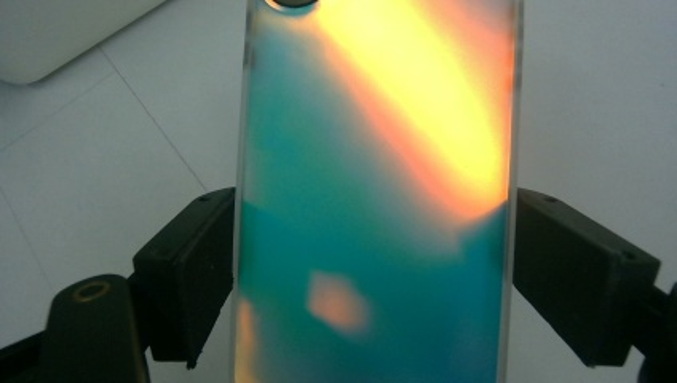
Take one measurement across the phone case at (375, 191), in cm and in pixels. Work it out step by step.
Real span ≈ 6.2 cm
Edges: (240, 187), (510, 195)
Span in pixels = √((510 - 240)² + (195 - 187)²) = 270 px
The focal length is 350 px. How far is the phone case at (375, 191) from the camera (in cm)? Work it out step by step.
Depth = focal length × real span / span in pixels = 350 × 6.2 / 270 = 8.0 cm
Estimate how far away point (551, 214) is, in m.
0.075
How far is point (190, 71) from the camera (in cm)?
21.3
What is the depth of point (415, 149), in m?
0.080
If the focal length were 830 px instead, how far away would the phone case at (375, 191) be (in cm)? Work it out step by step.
Depth = focal length × real span / span in pixels = 830 × 6.2 / 270 = 19.1 cm
